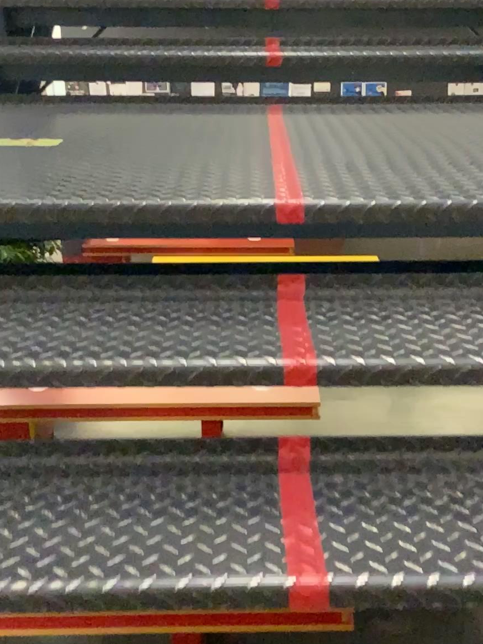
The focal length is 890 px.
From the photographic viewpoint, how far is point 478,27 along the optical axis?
3.12 m

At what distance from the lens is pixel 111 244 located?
1.59m

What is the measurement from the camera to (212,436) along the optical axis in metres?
1.36

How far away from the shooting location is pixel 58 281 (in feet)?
5.18

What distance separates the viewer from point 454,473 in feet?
4.26

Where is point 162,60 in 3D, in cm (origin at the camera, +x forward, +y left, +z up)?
(293, 26, 86)

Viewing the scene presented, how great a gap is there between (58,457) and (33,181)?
599 mm

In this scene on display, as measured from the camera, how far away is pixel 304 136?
7.06ft

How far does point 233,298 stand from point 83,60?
69.6 inches

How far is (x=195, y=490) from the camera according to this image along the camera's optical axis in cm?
128

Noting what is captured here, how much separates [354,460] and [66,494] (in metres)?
0.43

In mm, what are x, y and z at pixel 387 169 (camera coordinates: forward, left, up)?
(1811, -301, 314)

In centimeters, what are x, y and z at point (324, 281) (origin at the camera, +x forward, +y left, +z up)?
(157, -15, 7)

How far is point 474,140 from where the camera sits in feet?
6.87

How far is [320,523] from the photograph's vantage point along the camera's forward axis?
3.95ft
